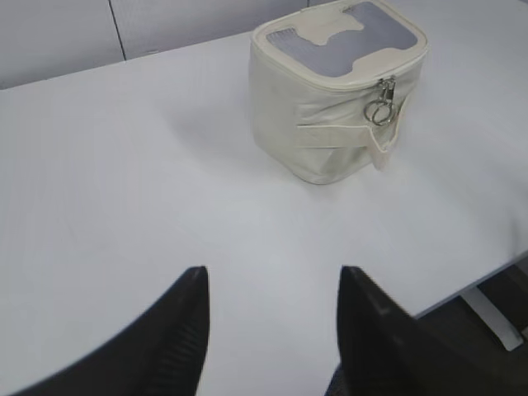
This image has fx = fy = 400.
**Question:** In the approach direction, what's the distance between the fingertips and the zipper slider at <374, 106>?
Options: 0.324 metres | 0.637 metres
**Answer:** 0.324 metres

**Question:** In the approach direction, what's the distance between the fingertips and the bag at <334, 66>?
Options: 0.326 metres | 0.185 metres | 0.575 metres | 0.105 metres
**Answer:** 0.326 metres

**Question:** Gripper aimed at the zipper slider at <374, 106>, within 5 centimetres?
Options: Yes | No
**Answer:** No

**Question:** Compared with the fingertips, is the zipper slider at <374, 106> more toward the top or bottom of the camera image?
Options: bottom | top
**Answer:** top

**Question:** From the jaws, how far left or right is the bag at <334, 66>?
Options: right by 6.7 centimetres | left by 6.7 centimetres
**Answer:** right by 6.7 centimetres

